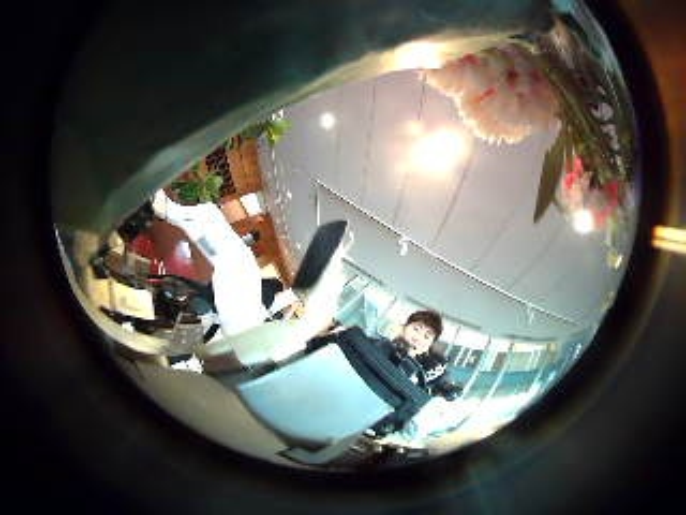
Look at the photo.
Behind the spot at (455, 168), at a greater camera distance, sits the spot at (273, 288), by 0.76 m.
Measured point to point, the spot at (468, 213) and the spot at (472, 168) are 0.43 m apart.
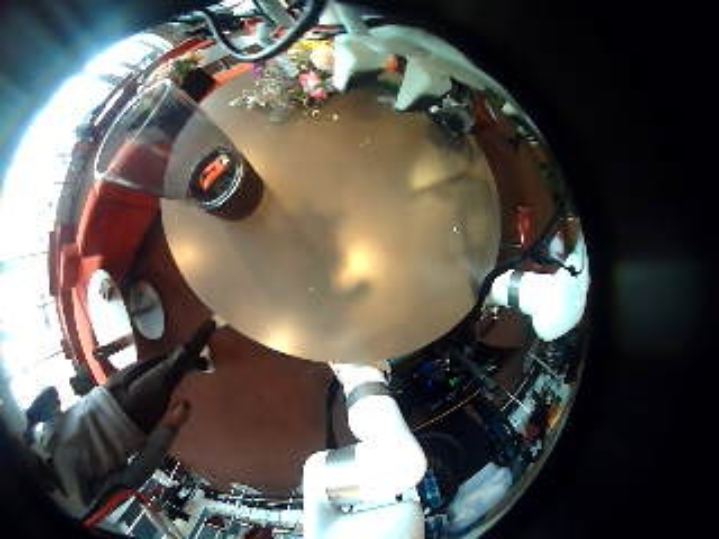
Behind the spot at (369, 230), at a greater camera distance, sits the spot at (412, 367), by 0.12 m.
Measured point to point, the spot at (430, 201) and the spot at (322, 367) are 1.30 m apart.
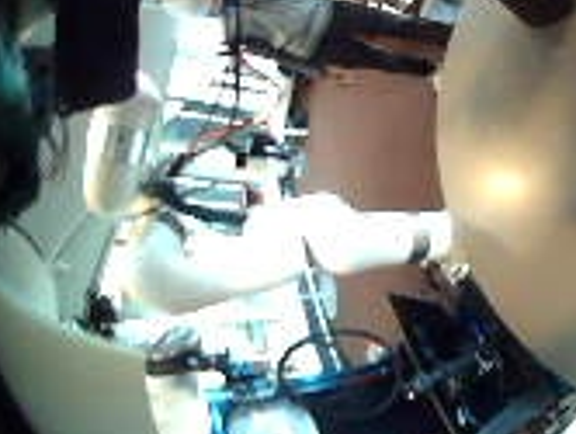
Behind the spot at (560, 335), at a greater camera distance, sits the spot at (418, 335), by 0.24 m.
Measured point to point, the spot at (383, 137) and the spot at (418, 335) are 2.12 m apart.
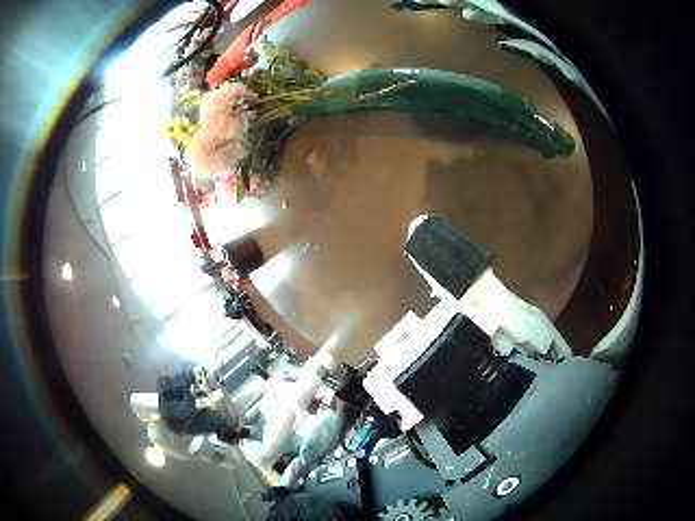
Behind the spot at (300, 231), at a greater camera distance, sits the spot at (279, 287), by 0.19 m.
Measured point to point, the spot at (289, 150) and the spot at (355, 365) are 0.59 m apart.
